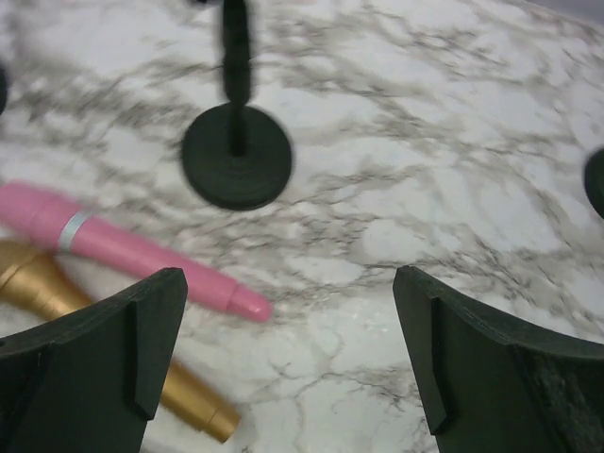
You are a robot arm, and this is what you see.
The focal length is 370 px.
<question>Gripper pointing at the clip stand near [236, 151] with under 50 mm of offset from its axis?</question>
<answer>No.</answer>
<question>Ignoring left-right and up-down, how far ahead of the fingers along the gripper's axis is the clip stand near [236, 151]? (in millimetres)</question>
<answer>It's 192 mm.</answer>
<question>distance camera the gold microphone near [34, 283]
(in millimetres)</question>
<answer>The camera is 272 mm from the gold microphone near [34, 283].</answer>
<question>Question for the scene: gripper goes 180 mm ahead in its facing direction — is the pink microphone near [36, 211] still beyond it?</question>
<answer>No.</answer>
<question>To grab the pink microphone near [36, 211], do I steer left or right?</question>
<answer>Left.</answer>
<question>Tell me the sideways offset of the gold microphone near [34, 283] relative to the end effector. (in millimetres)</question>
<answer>194 mm to the left, roughly.</answer>
